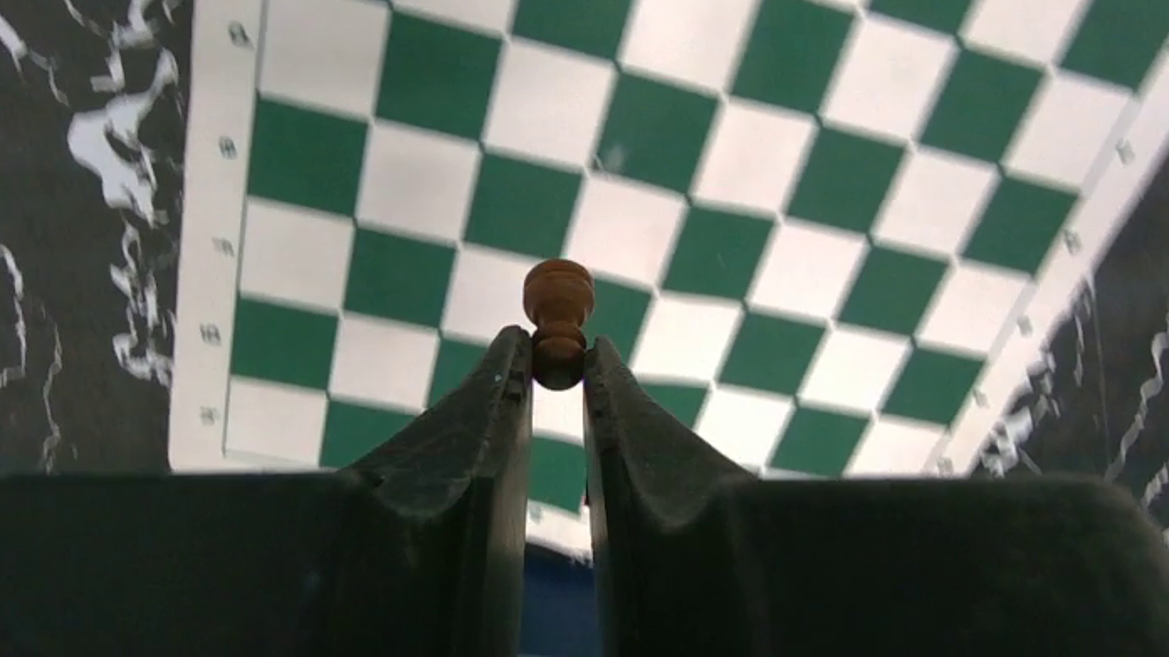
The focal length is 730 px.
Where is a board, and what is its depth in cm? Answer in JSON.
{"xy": [796, 84], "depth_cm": 24.3}
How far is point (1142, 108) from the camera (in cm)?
25.7
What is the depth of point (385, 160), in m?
0.244
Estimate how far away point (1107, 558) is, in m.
0.031
